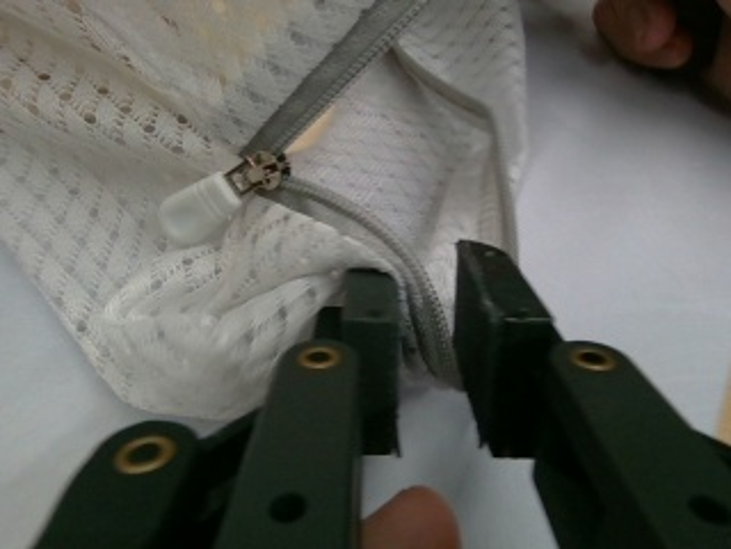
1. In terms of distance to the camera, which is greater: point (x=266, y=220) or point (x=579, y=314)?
Point (x=579, y=314).
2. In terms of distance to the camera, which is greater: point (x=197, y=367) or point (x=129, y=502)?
Point (x=197, y=367).
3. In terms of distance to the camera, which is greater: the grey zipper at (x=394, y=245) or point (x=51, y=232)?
Point (x=51, y=232).
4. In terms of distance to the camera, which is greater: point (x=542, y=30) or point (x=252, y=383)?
Point (x=542, y=30).
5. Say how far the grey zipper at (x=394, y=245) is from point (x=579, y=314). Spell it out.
Nine centimetres.
